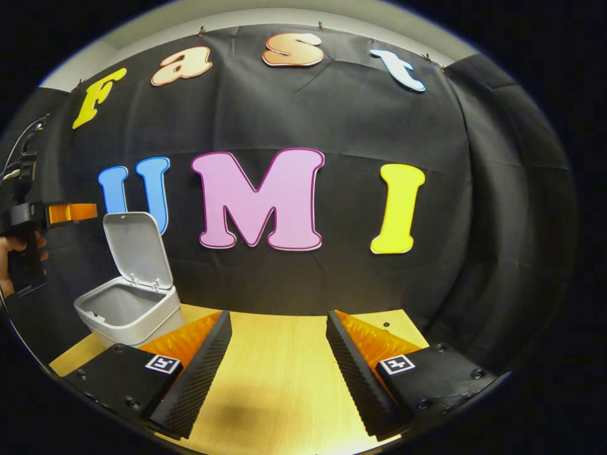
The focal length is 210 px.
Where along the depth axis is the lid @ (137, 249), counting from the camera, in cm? 31.5 centimetres
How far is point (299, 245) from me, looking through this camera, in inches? 22.7 inches
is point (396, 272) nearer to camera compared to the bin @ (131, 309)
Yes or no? no
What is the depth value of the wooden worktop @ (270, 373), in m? 0.399 metres
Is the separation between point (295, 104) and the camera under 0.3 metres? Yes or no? no
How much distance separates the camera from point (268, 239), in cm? 56.2 centimetres
